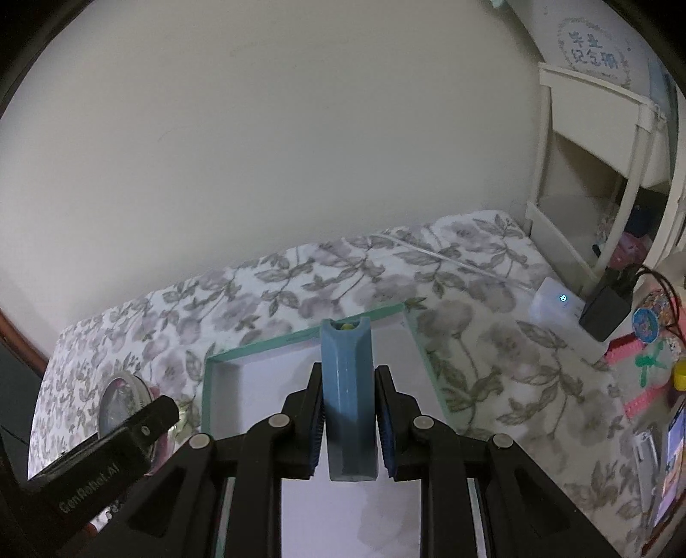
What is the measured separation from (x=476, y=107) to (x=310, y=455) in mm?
447

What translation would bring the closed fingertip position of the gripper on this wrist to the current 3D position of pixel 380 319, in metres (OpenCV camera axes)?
(0.033, -0.019, 0.149)

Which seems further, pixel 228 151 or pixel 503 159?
pixel 503 159

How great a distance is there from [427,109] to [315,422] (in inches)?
15.52

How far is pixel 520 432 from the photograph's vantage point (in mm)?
185

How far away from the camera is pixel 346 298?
0.33m

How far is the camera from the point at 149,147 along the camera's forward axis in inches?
10.55

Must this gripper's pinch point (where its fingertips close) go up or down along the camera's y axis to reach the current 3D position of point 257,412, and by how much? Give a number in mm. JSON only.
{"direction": "down", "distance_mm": 79}

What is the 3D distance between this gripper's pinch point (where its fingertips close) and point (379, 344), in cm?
15.0

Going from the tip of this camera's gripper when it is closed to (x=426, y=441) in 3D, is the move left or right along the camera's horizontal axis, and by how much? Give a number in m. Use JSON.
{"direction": "right", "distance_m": 0.022}

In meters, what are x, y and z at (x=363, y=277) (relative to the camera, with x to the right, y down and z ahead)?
(0.021, -0.032, 0.344)

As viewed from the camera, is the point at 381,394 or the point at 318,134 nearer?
the point at 381,394

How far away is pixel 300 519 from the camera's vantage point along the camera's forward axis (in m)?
0.17

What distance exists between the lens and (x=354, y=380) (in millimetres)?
92

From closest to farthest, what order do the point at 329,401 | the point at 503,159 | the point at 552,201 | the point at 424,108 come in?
the point at 329,401 → the point at 424,108 → the point at 503,159 → the point at 552,201

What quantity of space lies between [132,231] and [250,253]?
0.25 meters

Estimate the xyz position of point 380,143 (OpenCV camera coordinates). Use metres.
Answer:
(0.047, -0.226, 0.325)

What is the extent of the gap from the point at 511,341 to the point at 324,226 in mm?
317

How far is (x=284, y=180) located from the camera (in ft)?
1.16

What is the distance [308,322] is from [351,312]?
53 mm

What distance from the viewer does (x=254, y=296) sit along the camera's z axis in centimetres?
36.2

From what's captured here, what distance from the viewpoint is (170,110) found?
0.782 ft

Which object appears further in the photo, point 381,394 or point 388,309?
point 388,309

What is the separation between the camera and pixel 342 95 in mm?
271

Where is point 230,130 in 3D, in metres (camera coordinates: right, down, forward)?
(-0.164, -0.240, 0.285)

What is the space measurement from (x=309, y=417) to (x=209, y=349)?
0.960ft

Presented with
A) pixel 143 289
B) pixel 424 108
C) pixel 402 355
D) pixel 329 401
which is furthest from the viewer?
pixel 143 289
